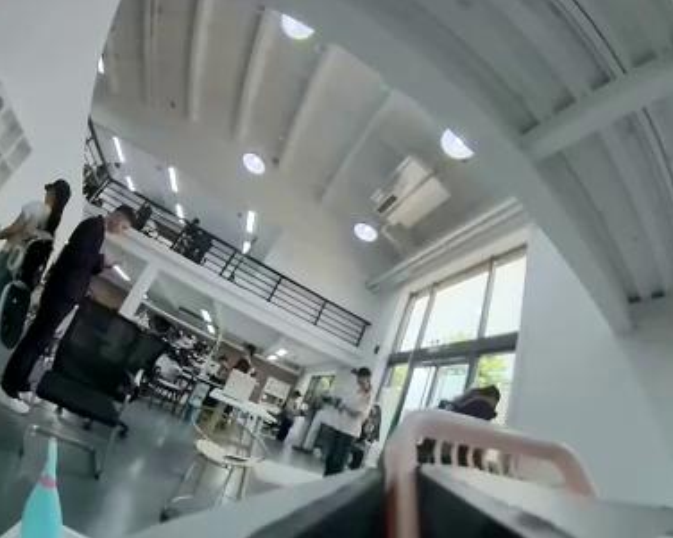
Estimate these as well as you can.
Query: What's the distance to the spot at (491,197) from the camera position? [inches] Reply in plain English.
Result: The spot at (491,197) is at a depth of 186.5 inches.
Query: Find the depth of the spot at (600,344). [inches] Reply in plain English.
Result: Measured from the camera, the spot at (600,344) is 69.8 inches away.
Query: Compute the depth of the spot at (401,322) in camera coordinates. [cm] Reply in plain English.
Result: The spot at (401,322) sits 585.8 centimetres from the camera.
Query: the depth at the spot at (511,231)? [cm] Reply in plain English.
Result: The camera sees the spot at (511,231) at a depth of 383.9 centimetres.
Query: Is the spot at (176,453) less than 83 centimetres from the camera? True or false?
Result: False.
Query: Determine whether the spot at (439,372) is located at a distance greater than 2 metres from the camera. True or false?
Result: True.
